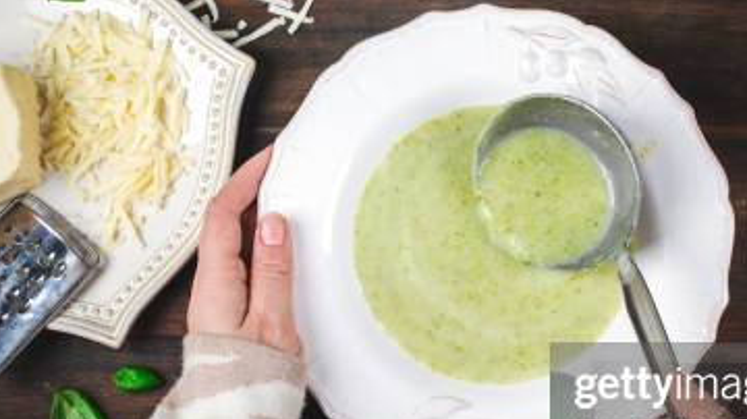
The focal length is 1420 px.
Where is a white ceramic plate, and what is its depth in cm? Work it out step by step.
Location: (424, 94)
Endpoints: (337, 417), (611, 40)
Size in the image = sqrt((611 - 337)^2 + (417 - 40)^2) = 466 px
Actual size: about 23.9 cm
Depth = focal length * actual size / size in the image = 1420 * 23.9 / 466 = 72.8 cm
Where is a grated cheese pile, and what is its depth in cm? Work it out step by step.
Location: (111, 117)
Endpoints: (88, 13), (142, 241)
Size in the image = sqrt((142 - 88)^2 + (241 - 13)^2) = 234 px
Actual size: about 12.2 cm
Depth = focal length * actual size / size in the image = 1420 * 12.2 / 234 = 74.0 cm
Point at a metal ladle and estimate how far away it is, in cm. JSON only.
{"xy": [635, 299], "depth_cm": 70.7}
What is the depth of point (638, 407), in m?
0.711
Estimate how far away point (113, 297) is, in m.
0.734
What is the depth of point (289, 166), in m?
0.728
